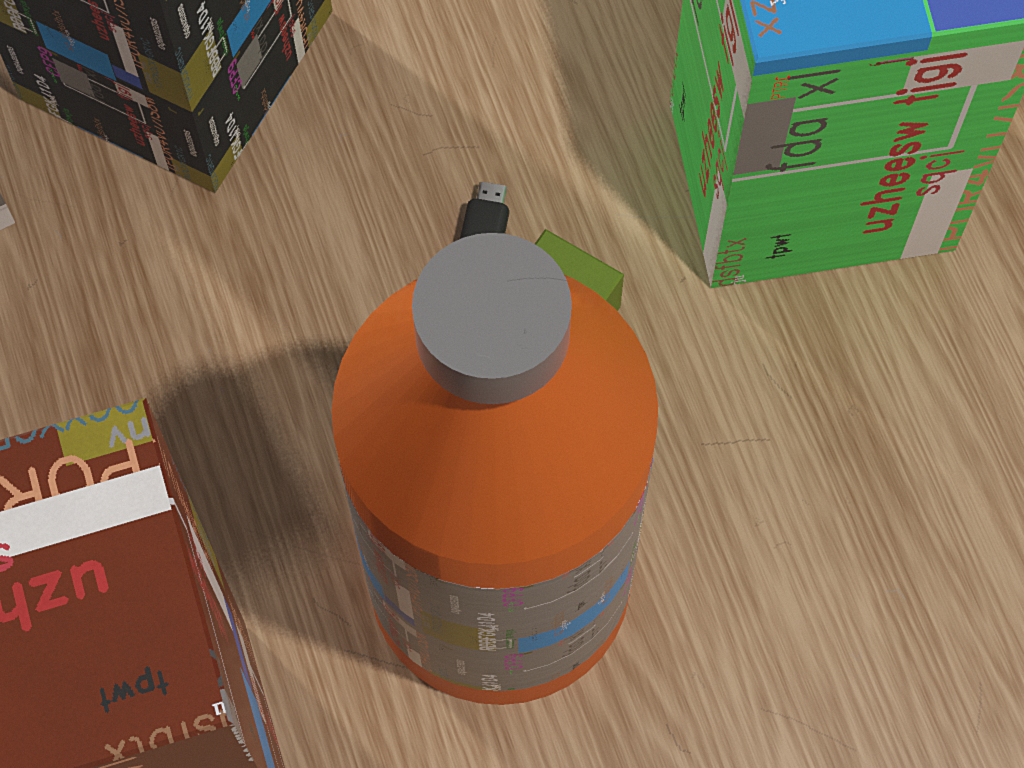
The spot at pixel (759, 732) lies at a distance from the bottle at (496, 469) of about 16 centimetres.
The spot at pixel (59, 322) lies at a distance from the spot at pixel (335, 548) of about 10 centimetres.
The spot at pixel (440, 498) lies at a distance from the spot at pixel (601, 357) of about 4 centimetres.
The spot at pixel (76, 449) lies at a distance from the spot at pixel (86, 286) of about 20 centimetres.
